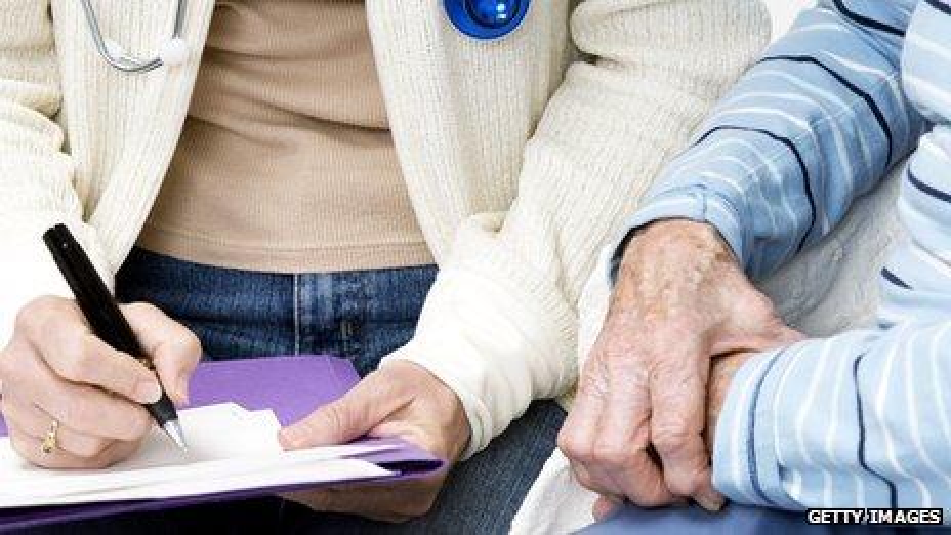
Question: How far from the camera would you say the black pen seen at x=105, y=316 is in cm? A rough figure will do. Say it as you would aloud.
Answer: one hundred twenty-six centimetres

